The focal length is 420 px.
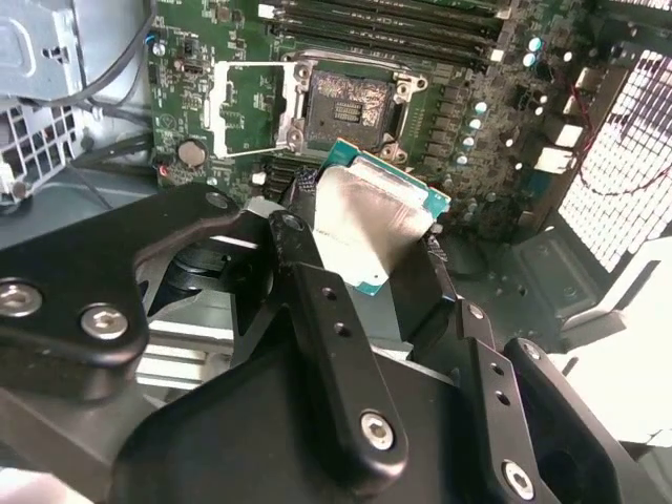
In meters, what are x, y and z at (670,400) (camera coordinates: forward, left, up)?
(0.262, -0.214, -0.096)

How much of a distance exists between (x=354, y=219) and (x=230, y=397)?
9.1cm

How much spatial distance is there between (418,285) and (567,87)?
23.0 centimetres

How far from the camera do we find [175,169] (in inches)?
13.10

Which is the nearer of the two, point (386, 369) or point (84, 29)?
point (386, 369)

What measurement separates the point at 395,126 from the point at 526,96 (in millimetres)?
92

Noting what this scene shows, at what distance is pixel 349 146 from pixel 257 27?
0.188 metres

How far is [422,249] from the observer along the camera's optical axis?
145mm

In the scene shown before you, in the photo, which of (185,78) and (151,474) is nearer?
(151,474)

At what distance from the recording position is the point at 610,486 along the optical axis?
7.9cm

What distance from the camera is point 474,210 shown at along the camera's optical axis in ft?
1.120

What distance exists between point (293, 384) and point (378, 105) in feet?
0.853

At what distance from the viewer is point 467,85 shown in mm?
291

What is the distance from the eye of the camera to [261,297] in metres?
0.107

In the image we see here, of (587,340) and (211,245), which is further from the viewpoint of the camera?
(587,340)

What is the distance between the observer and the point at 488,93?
0.294 meters

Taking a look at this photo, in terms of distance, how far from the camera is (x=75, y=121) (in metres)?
0.318

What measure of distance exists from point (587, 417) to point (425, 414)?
0.043 metres

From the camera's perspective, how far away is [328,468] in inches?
2.35

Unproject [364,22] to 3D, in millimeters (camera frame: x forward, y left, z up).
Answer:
(268, -20, 147)

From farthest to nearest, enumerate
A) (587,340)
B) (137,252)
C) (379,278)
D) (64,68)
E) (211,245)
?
(587,340) → (64,68) → (379,278) → (211,245) → (137,252)

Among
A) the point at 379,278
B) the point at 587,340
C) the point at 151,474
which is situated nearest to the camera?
the point at 151,474

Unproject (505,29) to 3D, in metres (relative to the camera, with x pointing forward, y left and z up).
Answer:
(0.260, -0.108, 0.139)
